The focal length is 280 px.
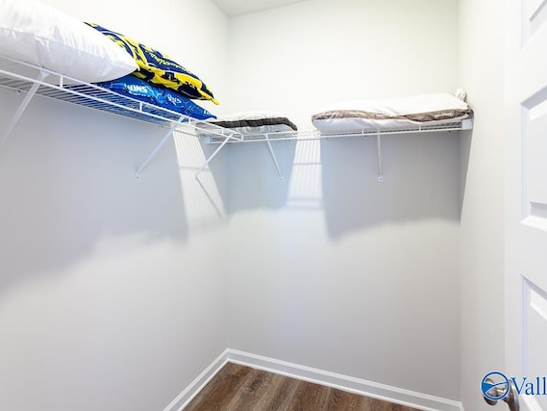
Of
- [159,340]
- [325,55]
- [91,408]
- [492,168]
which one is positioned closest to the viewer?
[492,168]

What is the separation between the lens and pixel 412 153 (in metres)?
1.69

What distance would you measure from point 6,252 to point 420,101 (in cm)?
186

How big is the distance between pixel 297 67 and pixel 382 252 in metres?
1.38

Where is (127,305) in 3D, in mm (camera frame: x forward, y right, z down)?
(1411, -714, 491)

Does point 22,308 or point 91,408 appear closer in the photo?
point 22,308

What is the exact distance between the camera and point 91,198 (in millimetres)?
1244

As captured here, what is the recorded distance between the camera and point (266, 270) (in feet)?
6.91

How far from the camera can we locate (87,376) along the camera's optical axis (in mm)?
1230

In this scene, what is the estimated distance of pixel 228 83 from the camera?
2183mm

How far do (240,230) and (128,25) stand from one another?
1397 mm

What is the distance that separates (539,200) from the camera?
0.52 m

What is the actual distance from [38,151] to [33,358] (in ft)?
2.46

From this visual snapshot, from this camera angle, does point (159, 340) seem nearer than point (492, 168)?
No

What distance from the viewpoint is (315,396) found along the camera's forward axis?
182 centimetres

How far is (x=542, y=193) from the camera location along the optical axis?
51 centimetres

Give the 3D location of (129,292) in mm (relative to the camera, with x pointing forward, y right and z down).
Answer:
(1422, -710, 428)

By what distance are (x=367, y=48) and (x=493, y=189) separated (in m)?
1.24

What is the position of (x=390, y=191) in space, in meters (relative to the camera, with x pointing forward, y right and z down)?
(1.75, 0.74, -0.09)

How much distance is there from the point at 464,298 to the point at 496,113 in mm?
1015

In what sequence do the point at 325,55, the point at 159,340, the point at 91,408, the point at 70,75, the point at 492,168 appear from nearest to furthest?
the point at 70,75
the point at 492,168
the point at 91,408
the point at 159,340
the point at 325,55

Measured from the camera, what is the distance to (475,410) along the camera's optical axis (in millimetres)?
1276

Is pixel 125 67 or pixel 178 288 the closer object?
pixel 125 67
